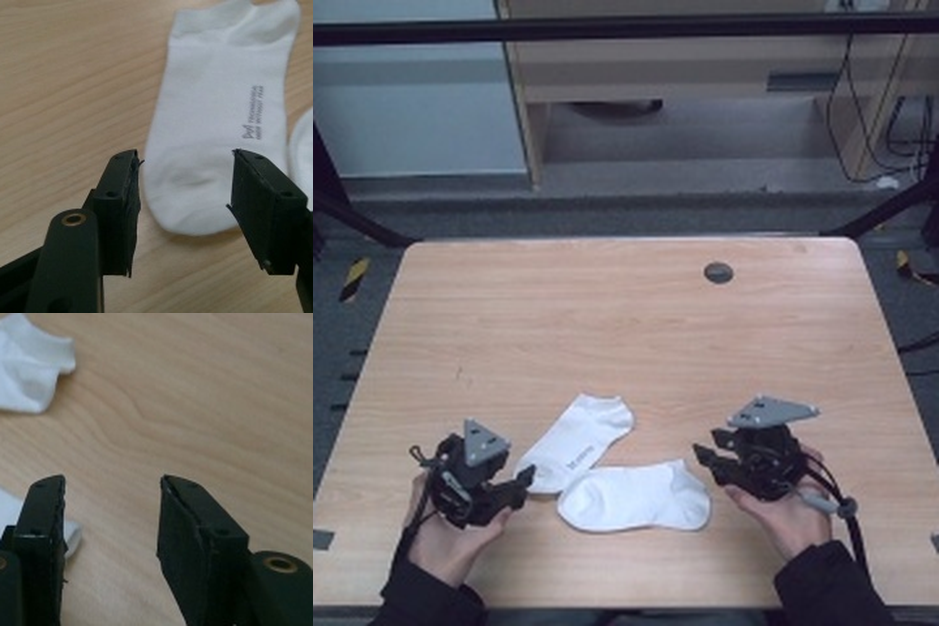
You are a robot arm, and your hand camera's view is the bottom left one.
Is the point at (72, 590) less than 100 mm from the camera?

no

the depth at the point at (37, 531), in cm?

approx. 7.2 cm

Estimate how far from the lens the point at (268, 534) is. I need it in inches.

approx. 7.0 in

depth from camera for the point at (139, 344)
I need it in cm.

approx. 24.7 cm

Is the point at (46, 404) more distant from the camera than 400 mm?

no

